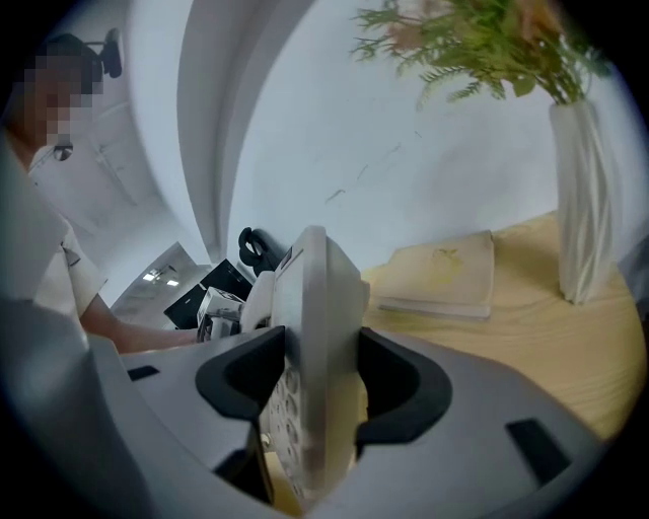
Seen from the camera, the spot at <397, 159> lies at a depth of 251 mm.
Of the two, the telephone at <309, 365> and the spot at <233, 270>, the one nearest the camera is the telephone at <309, 365>.
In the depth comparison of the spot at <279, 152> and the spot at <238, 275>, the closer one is the spot at <279, 152>.
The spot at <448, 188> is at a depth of 227 mm.
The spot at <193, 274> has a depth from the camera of 4141 mm.
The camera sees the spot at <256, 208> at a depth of 649 mm.
